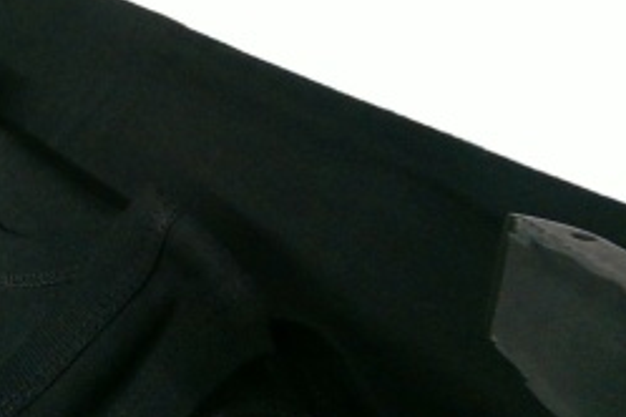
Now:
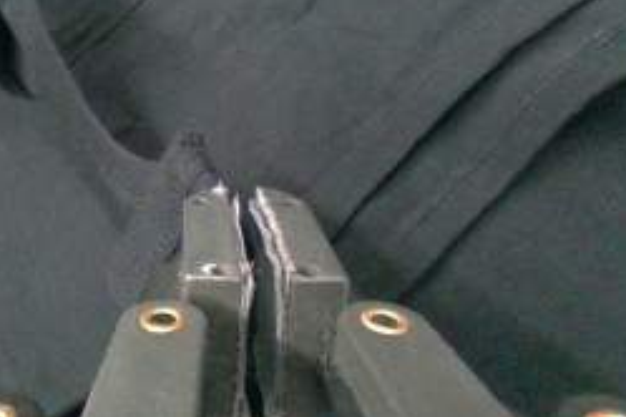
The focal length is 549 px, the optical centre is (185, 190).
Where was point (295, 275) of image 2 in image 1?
moved
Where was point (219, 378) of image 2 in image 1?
on the gripper
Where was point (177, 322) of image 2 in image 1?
on the gripper
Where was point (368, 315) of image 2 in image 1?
on the gripper
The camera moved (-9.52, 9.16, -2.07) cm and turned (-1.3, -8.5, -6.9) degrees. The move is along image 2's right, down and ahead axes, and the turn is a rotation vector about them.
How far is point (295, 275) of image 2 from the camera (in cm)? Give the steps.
Same point in image 1: it moved, so can't triangulate
Depth by eye ≈ 7.7 cm
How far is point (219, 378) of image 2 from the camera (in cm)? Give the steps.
Same point in image 1: it moves with the camera, so can't triangulate
Depth by eye ≈ 7.9 cm
